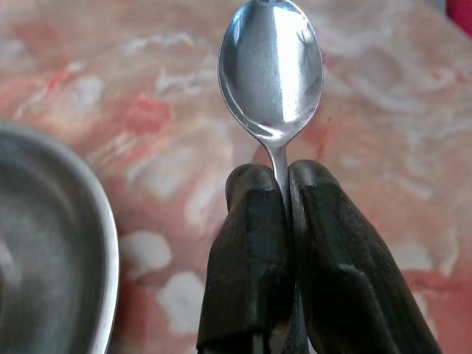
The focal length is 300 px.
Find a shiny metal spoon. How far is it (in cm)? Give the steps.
Location: (269, 63)
Opposite edges: (226, 105), (318, 105)
Span in the image = 318 - 226 = 92 px
Actual span: about 3.5 cm
Distance = focal length * actual span / span in the image = 300 * 3.5 / 92 = 11.4 cm
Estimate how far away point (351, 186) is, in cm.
19.7
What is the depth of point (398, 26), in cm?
34.4
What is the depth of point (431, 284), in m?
0.162
